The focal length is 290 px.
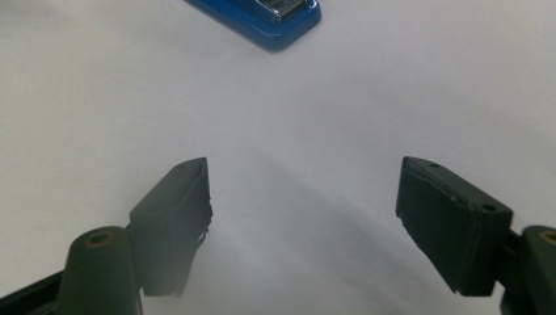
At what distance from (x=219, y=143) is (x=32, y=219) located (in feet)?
0.330

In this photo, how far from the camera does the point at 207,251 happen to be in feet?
0.427

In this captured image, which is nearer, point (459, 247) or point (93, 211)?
point (459, 247)

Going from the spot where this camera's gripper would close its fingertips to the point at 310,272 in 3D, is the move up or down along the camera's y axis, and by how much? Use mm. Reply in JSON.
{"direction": "down", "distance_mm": 41}

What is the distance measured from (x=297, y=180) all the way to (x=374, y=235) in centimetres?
4.4

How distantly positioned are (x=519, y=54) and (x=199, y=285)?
217 millimetres

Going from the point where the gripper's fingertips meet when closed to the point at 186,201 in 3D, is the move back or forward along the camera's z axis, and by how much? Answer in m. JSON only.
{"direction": "back", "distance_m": 0.037}

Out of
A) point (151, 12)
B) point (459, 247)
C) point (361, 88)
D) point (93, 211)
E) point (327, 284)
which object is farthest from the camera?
point (151, 12)

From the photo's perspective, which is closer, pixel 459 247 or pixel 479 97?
pixel 459 247

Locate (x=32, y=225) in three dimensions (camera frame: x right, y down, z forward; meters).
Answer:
(-0.122, 0.033, 0.140)

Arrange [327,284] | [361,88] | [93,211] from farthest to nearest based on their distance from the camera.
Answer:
[361,88] > [93,211] > [327,284]

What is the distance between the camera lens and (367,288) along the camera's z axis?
0.391ft

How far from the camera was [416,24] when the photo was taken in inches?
7.20

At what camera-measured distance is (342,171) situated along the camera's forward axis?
0.143 metres

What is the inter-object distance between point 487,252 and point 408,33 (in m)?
0.156

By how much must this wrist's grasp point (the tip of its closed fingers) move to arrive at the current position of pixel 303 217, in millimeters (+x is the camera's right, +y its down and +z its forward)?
(4, 19, 22)

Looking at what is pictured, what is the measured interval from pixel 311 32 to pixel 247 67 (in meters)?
0.050

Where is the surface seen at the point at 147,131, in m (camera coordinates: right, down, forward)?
(-0.073, -0.015, 0.161)

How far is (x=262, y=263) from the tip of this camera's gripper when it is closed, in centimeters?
4.4

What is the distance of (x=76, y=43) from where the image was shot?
198mm

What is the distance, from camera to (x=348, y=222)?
131mm

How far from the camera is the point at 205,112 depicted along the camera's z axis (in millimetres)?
164

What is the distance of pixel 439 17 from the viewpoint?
0.604 feet

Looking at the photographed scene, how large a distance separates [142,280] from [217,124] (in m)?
0.106

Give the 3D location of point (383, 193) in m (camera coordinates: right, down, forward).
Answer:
(0.051, 0.017, 0.136)

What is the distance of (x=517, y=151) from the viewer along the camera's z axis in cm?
14.0

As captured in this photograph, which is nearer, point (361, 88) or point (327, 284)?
point (327, 284)
